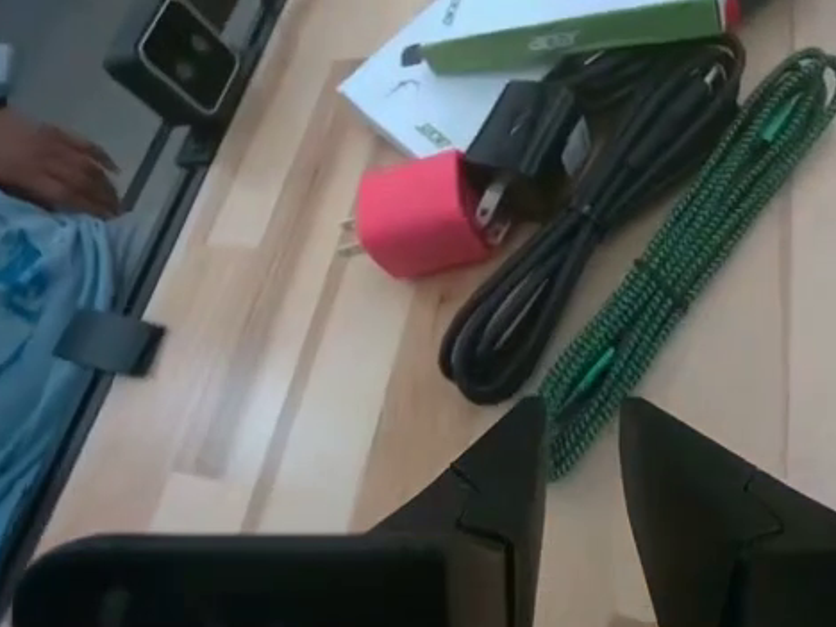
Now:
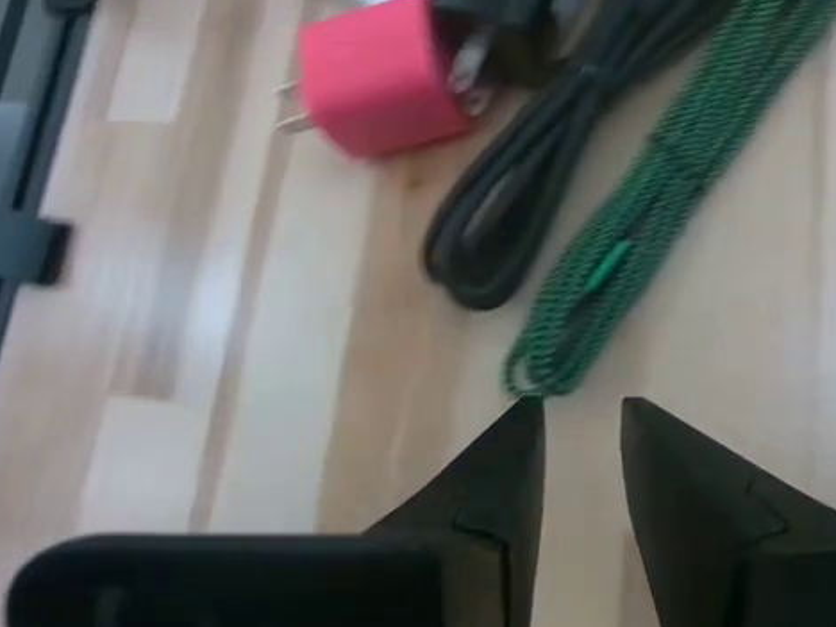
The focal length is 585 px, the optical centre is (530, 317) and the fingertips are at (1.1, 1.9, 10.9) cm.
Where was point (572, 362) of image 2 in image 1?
[565, 453]
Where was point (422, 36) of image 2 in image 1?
[456, 183]
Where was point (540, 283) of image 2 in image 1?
[542, 384]
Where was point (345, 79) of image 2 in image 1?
[390, 215]
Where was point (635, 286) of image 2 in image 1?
[621, 389]
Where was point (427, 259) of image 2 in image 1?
[445, 360]
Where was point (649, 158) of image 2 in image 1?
[635, 277]
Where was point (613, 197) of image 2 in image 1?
[604, 310]
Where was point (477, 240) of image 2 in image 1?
[487, 344]
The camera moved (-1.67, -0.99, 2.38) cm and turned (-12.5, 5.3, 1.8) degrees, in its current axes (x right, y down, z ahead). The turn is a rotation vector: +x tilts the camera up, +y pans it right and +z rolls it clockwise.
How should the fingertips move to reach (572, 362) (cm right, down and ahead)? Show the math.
Same point in image 1: (565, 453)
Lens distortion: small
Without the rotation = (565, 453) rotated by (12.5, -5.3, -1.8) degrees = (513, 323)
Shift in x = 513 - 572 = -59 px
Pixels from centre = 513 - 530 = -17 px
Depth = (focal length · move right - pixels from centre · move ahead) / shift = (585 · (-1.67) - (-17) · 2.38) / (-59) = (-976.95 - (-40.46)) / (-59) = -936.49 / (-59) = 15.9 cm
Right of the camera = (x - centre x) · depth / focal length = (572 - 530) · 15.9 / 585 = 1.1 cm
Down from the camera = (y - centre y) · depth / focal length = (362 - 317) · 15.9 / 585 = 1.2 cm
From the fingertips = (right, down, depth) - fingertips = (1.1, 1.2, 15.9) - (1.1, 1.9, 10.9) = (0.0, -0.7, 5.0) cm
Would closing now pinch that exact spot? no
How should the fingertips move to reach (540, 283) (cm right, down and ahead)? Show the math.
Same point in image 1: (542, 384)
Lens distortion: small
Without the rotation = (542, 384) rotated by (12.5, -5.3, -1.8) degrees = (488, 256)
Shift in x = 488 - 540 = -52 px
Pixels from centre = 488 - 530 = -42 px
Depth = (focal length · move right - pixels from centre · move ahead) / shift = (585 · (-1.67) - (-42) · 2.38) / (-52) = (-976.95 - (-99.96)) / (-52) = -876.99 / (-52) = 16.9 cm
Right of the camera = (x - centre x) · depth / focal length = (540 - 530) · 16.9 / 585 = 0.3 cm
Down from the camera = (y - centre y) · depth / focal length = (283 - 317) · 16.9 / 585 = -1.0 cm
From the fingertips = (right, down, depth) - fingertips = (0.3, -1.0, 16.9) - (1.1, 1.9, 10.9) = (-0.8, -2.9, 6.0) cm
Would closing now pinch that exact spot? no
